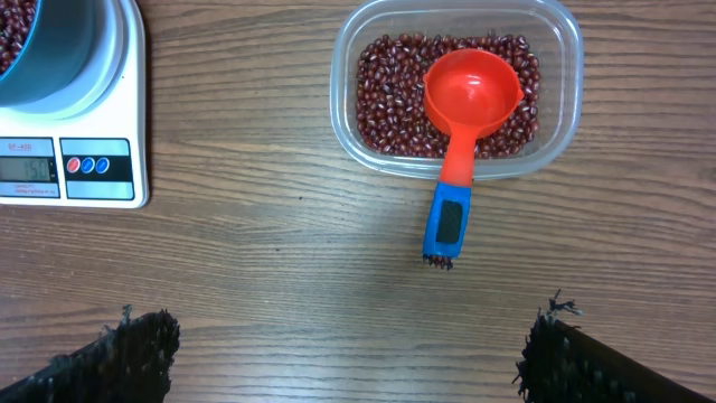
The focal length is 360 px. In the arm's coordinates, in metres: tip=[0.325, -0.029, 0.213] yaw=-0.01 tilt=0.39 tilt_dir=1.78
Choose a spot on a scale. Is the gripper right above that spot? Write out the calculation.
Scale: pixel (73, 141)
Where the gripper would land: (378, 227)
Offset right in the picture ≈ -0.270 m
Offset up in the picture ≈ 0.073 m
Picture right, in the arm's axes = (cos(yaw), sin(yaw)) = (cos(-0.01), sin(-0.01)) = (1.000, -0.010)
Picture up, in the arm's axes = (-sin(yaw), cos(yaw)) = (0.010, 1.000)
Move = offset right * picture right + offset up * picture up = -0.270 * (1.000, -0.010) + 0.073 * (0.010, 1.000) = (-0.269, 0.076) m
Goal = tip + move = (0.325, -0.029) + (-0.269, 0.076) = (0.056, 0.047) m
Distance to move = sqrt((-0.269)^2 + 0.076^2) = 0.280 m
Lined up (within 0.02 m)? 0.280 >= 0.02, so no
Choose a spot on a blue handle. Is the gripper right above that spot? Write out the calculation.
Blue handle: pixel (441, 242)
Where the gripper would land: (378, 227)
Offset right in the picture ≈ 0.040 m
Offset up in the picture ≈ 0.004 m
Picture right, in the arm's axes = (cos(yaw), sin(yaw)) = (cos(-0.01), sin(-0.01)) = (1.000, -0.010)
Picture up, in the arm's axes = (-sin(yaw), cos(yaw)) = (0.010, 1.000)
Move = offset right * picture right + offset up * picture up = 0.040 * (1.000, -0.010) + 0.004 * (0.010, 1.000) = (0.040, 0.004) m
Goal = tip + move = (0.325, -0.029) + (0.040, 0.004) = (0.365, -0.025) m
Distance to move = sqrt(0.040^2 + 0.004^2) = 0.040 m
Lined up (within 0.02 m)? 0.040 >= 0.02, so no
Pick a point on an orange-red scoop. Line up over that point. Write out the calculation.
Orange-red scoop: pixel (473, 93)
Where the gripper would land: (378, 227)
Offset right in the picture ≈ 0.071 m
Offset up in the picture ≈ 0.107 m
Picture right, in the arm's axes = (cos(yaw), sin(yaw)) = (cos(-0.01), sin(-0.01)) = (1.000, -0.010)
Picture up, in the arm's axes = (-sin(yaw), cos(yaw)) = (0.010, 1.000)
Move = offset right * picture right + offset up * picture up = 0.071 * (1.000, -0.010) + 0.107 * (0.010, 1.000) = (0.072, 0.106) m
Goal = tip + move = (0.325, -0.029) + (0.072, 0.106) = (0.397, 0.077) m
Distance to move = sqrt(0.072^2 + 0.106^2) = 0.128 m
Lined up before the move (within 0.02 m)? 0.128 >= 0.02, so no
